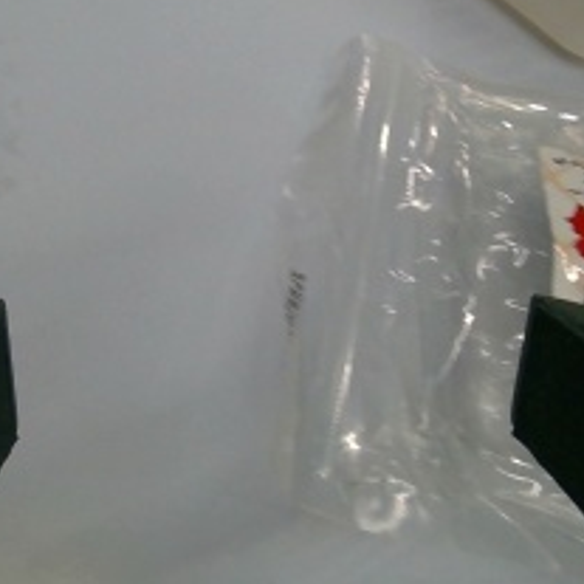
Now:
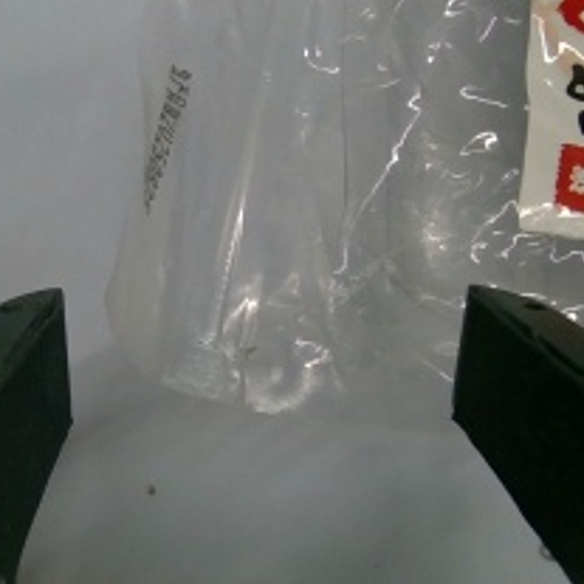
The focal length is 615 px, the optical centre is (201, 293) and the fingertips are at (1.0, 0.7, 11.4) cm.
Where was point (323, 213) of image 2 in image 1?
[406, 384]
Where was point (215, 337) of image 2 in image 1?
[329, 472]
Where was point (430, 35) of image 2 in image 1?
[481, 260]
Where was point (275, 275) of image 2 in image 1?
[372, 427]
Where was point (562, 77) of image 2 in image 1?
[580, 295]
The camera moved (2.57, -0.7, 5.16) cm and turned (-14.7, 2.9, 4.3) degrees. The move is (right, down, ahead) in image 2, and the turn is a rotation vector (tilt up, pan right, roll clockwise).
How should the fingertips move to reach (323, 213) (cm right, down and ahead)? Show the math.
Match in image 1: (406, 384)
Lens distortion: small
Without the rotation = (406, 384) rotated by (14.7, -2.9, -4.3) degrees = (372, 211)
Parallax in x = 372 - 323 = 49 px
Pixels from centre = 372 - 201 = 171 px
Depth = (focal length · move right - pixels from centre · move ahead) / parallax = (615 · 2.57 - 171 · 5.16) / 49 = (1580.55 - 882.36) / 49 = 698.19 / 49 = 14.2 cm
Right of the camera = (x - centre x) · depth / focal length = (323 - 201) · 14.2 / 615 = 2.8 cm
Down from the camera = (y - centre y) · depth / focal length = (213 - 293) · 14.2 / 615 = -1.8 cm
From the fingertips = (right, down, depth) - fingertips = (2.8, -1.8, 14.2) - (1.0, 0.7, 11.4) = (1.8, -2.5, 2.8) cm
Between the fingers? no
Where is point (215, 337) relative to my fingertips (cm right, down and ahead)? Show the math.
Match in image 1: (329, 472)
Lens distortion: small
Without the rotation = (329, 472) rotated by (14.7, -2.9, -4.3) degrees = (299, 300)
Parallax in x = 299 - 215 = 84 px
Pixels from centre = 299 - 201 = 98 px
Depth = (focal length · move right - pixels from centre · move ahead) / parallax = (615 · 2.57 - 98 · 5.16) / 84 = (1580.55 - 505.68) / 84 = 1074.87 / 84 = 12.8 cm
Right of the camera = (x - centre x) · depth / focal length = (215 - 201) · 12.8 / 615 = 0.3 cm
Down from the camera = (y - centre y) · depth / focal length = (337 - 293) · 12.8 / 615 = 0.9 cm
From the fingertips = (right, down, depth) - fingertips = (0.3, 0.9, 12.8) - (1.0, 0.7, 11.4) = (-0.7, 0.2, 1.4) cm
Between the fingers? maybe
